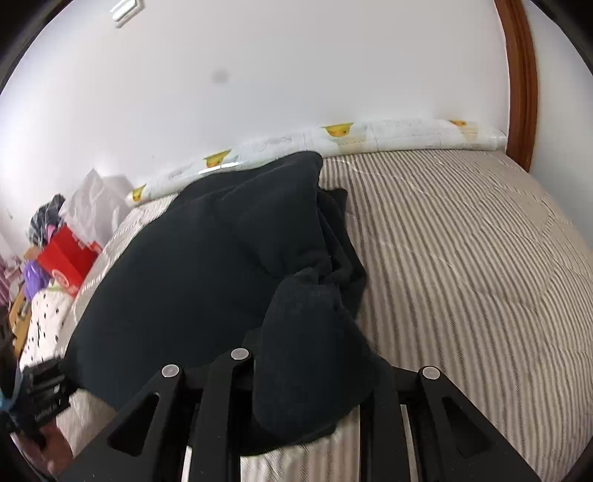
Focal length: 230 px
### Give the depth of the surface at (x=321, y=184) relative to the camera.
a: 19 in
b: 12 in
b

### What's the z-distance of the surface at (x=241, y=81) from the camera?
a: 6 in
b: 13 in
b

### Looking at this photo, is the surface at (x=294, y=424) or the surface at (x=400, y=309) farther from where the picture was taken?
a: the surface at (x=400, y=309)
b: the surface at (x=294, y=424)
a

